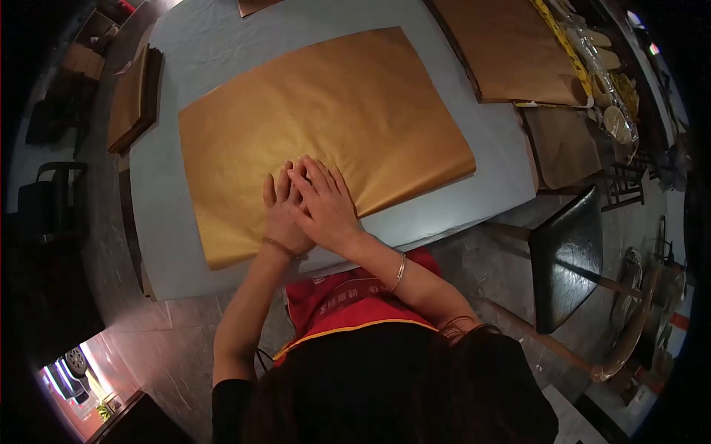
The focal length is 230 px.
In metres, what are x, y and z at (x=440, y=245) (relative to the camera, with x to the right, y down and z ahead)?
(0.364, 0.097, 0.918)

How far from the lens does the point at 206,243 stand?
34.1cm

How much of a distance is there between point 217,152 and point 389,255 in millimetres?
349

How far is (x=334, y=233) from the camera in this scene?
31.1cm

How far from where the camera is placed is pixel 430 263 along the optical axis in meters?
0.46

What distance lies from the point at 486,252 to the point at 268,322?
1.03 metres

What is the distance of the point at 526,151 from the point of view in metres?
0.36

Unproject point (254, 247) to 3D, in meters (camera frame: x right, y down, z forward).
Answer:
(-0.164, 0.040, 0.343)

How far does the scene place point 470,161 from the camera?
0.33 m

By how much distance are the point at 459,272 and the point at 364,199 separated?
2.481 ft

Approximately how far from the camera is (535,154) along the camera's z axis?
36.3cm

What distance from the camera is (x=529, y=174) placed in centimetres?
37.0

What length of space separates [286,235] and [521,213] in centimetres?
106.6

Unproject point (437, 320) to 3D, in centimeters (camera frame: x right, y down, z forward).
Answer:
(11.7, 13.8, 28.7)

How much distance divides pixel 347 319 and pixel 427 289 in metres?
0.12

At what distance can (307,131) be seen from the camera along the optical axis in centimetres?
35.3

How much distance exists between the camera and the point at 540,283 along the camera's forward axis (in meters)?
0.48
